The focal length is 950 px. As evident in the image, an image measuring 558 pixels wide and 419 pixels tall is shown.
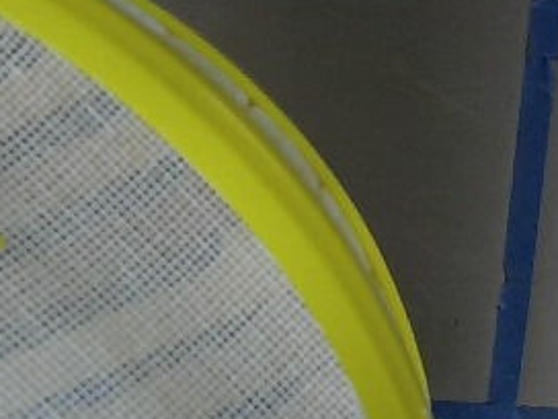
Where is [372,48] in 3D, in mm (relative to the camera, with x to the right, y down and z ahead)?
(28, -48, 286)

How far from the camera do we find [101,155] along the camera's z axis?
0.496ft

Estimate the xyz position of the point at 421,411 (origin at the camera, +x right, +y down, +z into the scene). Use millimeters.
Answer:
(19, 27, 127)

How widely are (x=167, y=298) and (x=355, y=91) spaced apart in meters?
0.148

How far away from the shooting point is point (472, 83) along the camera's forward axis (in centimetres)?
28.7

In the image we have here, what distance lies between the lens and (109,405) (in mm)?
162

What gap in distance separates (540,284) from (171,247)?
0.586ft

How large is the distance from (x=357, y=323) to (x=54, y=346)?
6.1 cm

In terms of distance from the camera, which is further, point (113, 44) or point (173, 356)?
point (173, 356)

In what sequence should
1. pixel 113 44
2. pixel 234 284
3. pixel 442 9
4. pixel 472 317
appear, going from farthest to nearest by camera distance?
1. pixel 472 317
2. pixel 442 9
3. pixel 234 284
4. pixel 113 44

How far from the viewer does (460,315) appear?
304 mm

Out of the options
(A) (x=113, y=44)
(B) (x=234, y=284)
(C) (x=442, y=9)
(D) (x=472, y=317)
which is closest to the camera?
(A) (x=113, y=44)

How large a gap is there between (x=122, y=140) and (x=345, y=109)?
14.9cm

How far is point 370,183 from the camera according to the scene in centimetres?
29.6

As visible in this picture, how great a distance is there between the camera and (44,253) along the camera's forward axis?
0.515ft

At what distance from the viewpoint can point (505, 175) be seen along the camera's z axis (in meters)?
0.293

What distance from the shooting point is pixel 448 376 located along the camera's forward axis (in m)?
0.309

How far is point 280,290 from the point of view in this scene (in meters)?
0.153

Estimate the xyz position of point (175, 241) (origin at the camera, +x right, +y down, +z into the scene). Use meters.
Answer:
(-0.016, 0.005, 0.154)

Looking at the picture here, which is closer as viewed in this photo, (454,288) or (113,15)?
(113,15)

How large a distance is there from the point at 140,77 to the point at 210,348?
5.8cm

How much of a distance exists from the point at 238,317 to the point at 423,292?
0.157 meters

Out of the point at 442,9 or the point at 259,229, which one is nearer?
the point at 259,229
